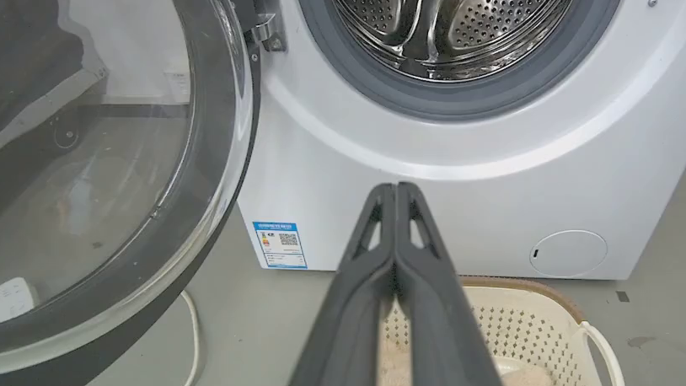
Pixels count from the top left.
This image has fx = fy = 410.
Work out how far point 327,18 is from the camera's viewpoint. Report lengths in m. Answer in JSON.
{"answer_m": 0.447}
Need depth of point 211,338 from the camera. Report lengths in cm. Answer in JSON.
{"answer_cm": 67.7}
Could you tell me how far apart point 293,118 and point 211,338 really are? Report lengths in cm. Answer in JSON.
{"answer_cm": 37.9}
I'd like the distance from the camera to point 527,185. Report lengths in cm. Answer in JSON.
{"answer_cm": 51.7}
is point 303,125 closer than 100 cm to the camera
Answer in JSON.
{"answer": true}
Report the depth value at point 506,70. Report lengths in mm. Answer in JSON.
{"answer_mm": 466}
